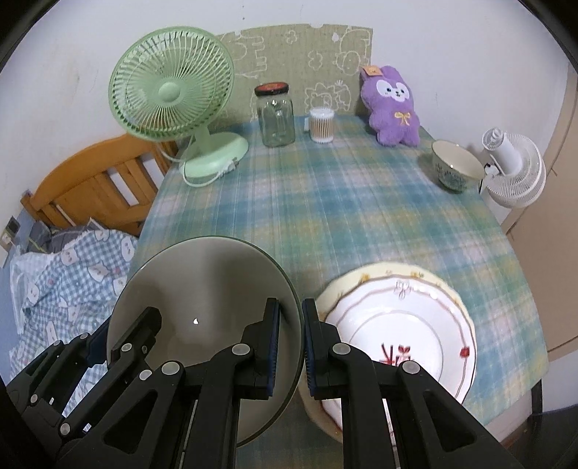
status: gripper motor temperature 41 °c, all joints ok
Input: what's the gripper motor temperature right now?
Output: the gripper motor is at 41 °c.
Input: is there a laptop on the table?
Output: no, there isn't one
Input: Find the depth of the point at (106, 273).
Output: 22.6 inches
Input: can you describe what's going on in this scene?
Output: a black gripper is reaching over a table covered with a striped, patterned cloth, with a big grey round container and a white plate with a red design close by. farther back there's a green fan, a glass jar, a small white tub, a purple plush toy, a small bowl and a white fan. a wooden chair sits off to the left.
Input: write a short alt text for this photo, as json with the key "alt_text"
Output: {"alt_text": "a robot gripper over a table with a striped cloth, a plate, fans and a plush toy"}
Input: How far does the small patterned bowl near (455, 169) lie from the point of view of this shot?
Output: 11.8 inches
